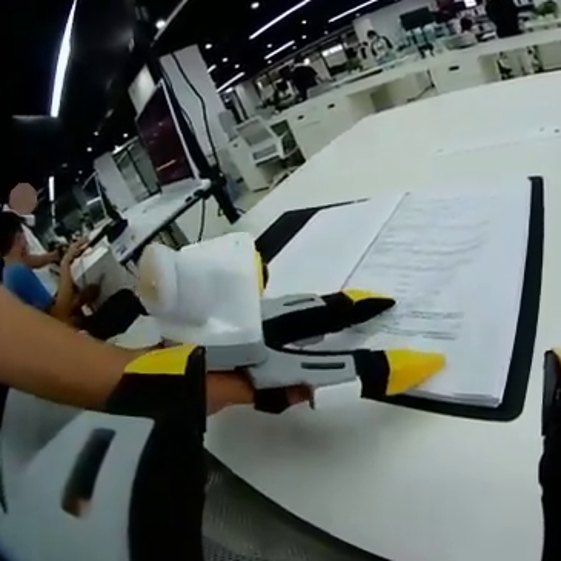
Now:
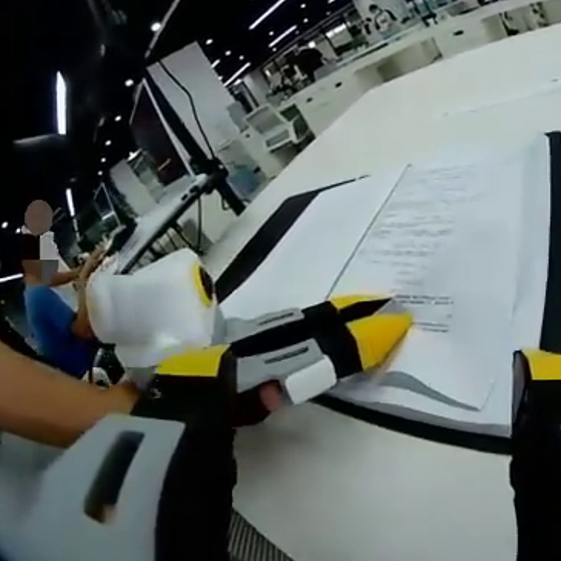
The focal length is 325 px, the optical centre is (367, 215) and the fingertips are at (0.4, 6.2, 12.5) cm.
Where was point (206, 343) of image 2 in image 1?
[259, 329]
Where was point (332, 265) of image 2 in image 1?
[338, 274]
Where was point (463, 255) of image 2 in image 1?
[453, 274]
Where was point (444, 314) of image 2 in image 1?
[439, 324]
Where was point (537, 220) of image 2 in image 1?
[516, 251]
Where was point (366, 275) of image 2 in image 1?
[370, 283]
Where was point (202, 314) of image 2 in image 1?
[258, 298]
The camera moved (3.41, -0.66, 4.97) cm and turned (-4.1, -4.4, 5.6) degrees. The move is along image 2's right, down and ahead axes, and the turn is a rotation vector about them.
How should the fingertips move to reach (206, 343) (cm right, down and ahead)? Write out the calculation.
Same point in image 1: (259, 329)
Lens distortion: too large to triangulate
Depth ≈ 14.6 cm
Right of the camera ≈ -8.4 cm
Down from the camera ≈ 6.7 cm
From the fingertips = (right, down, depth) − fingertips = (-8.4, 6.7, 14.6) − (0.4, 6.2, 12.5) = (-8.8, 0.5, 2.1) cm
Would the fingertips close on that exact spot? no
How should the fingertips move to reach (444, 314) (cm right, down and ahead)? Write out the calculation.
Same point in image 1: (439, 324)
Lens distortion: small
Corrected for the turn = (439, 324) rotated by (4.1, 4.4, -5.6) degrees = (473, 292)
Parallax in x = 473 − 444 = 29 px
Pixels from centre = 473 − 367 = 106 px
Depth = (focal length × move right − pixels from centre × move ahead) ÷ parallax = (325 × 3.41 − 106 × 4.97) ÷ 29 = (1108.25 − 526.82) ÷ 29 = 581.43 ÷ 29 = 20.0 cm
Right of the camera ≈ 5.1 cm
Down from the camera ≈ 6.5 cm
From the fingertips = (right, down, depth) − fingertips = (5.1, 6.5, 20.0) − (0.4, 6.2, 12.5) = (4.7, 0.3, 7.5) cm
Would the fingertips close on that exact spot? no
